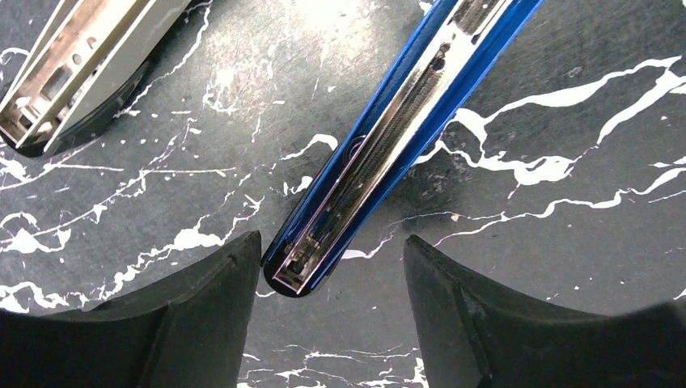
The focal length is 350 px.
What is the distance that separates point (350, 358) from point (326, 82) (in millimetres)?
150

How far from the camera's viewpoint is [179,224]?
0.579 feet

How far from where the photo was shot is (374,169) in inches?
4.69

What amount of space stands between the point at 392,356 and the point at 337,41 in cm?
16.2

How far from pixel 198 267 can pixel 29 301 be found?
20.6cm

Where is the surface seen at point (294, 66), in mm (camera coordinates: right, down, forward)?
(-16, -50, 134)

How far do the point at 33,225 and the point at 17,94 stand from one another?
9.9cm

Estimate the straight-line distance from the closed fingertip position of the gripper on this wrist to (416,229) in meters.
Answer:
0.04

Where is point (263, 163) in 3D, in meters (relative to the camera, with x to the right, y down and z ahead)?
(-0.032, -0.015, 0.154)

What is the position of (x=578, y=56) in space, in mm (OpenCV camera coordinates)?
(82, -48, 118)

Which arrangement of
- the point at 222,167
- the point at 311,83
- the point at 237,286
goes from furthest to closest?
the point at 222,167 > the point at 311,83 > the point at 237,286

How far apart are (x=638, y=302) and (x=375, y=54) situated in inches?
6.21

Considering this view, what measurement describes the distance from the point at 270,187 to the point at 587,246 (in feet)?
0.46

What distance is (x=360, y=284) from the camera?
0.17 metres

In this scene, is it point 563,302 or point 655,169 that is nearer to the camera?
point 655,169

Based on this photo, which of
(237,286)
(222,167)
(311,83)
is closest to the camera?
(237,286)

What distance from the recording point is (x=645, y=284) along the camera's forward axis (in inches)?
5.87

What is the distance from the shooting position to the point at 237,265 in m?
0.11

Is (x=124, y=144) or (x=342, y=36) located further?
(x=124, y=144)

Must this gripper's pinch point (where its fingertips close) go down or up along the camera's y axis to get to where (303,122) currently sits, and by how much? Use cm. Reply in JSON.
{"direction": "up", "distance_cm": 4.8}

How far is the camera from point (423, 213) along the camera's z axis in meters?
0.15

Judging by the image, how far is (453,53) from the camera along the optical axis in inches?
3.99

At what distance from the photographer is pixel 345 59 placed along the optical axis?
13.0 cm

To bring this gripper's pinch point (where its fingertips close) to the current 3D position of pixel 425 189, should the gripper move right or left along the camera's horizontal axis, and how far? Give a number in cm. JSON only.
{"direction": "right", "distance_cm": 4.0}

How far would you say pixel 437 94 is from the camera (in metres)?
0.11

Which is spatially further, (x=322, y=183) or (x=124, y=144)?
(x=124, y=144)

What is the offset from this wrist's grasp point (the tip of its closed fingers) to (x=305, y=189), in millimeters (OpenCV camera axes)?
(-12, -21, 7)
